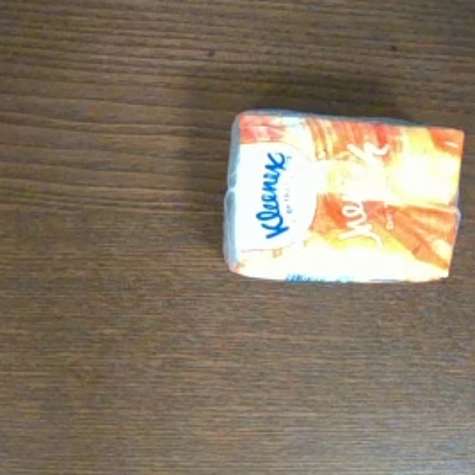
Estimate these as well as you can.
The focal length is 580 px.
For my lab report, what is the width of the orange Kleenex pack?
approx. 5.2 cm
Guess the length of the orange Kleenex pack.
approx. 7.7 cm
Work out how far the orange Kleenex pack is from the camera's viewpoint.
approx. 18.8 cm
